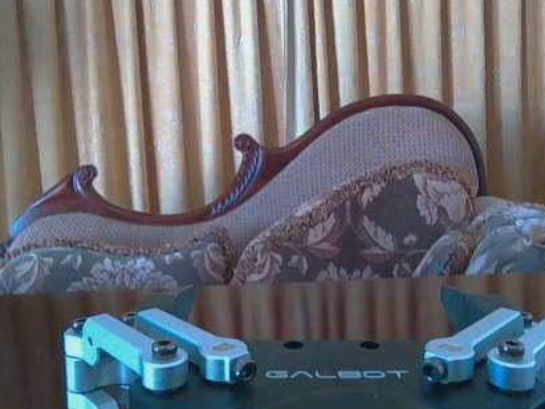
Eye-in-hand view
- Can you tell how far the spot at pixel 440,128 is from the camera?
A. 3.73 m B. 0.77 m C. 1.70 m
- C
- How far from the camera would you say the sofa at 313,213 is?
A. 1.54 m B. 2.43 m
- A
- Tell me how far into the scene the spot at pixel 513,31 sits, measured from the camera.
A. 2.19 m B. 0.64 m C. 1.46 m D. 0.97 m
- A
